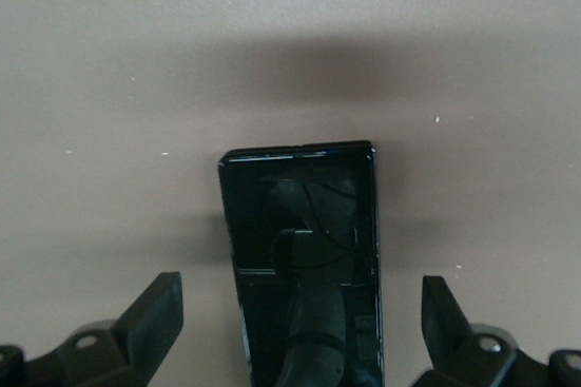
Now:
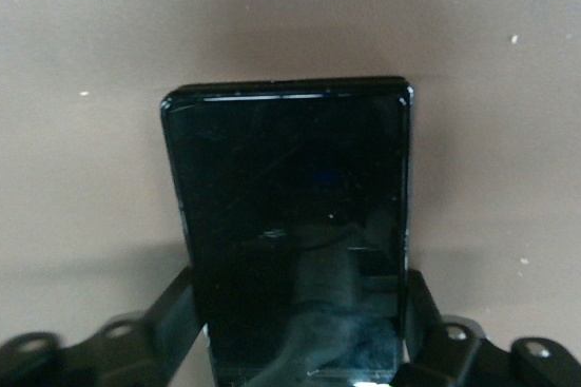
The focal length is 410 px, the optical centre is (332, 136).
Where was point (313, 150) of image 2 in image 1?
[311, 190]
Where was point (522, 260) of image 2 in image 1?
[457, 267]
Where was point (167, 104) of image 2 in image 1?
[223, 164]
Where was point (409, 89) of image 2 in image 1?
[372, 149]
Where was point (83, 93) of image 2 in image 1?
[164, 153]
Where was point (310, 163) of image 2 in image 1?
[309, 198]
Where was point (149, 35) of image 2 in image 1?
[209, 118]
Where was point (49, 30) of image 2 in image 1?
[147, 115]
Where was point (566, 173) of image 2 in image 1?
[480, 204]
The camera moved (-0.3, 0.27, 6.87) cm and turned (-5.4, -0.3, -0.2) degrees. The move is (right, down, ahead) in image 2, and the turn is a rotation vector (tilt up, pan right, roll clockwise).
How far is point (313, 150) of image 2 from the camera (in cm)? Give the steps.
Same point in image 1: (311, 190)
Lens distortion: small
Corrected for the turn = (311, 190) rotated by (5.4, 0.3, 0.2) degrees = (313, 151)
Parallax in y = 151 - 150 = 1 px, too small to triangulate
Depth ~ 11.4 cm
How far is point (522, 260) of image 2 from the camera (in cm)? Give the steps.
Same point in image 1: (457, 267)
Lens distortion: small
Corrected for the turn = (457, 267) rotated by (5.4, 0.3, 0.2) degrees = (456, 226)
Parallax in x = 456 - 522 = -66 px
Pixels from centre = 456 - 332 = 124 px
Depth = (focal length * move right - pixels from centre * move ahead) / parallax = (410 * (-0.3) - 124 * 6.87) / (-66) = (-123 - 851.88) / (-66) = -974.88 / (-66) = 14.8 cm
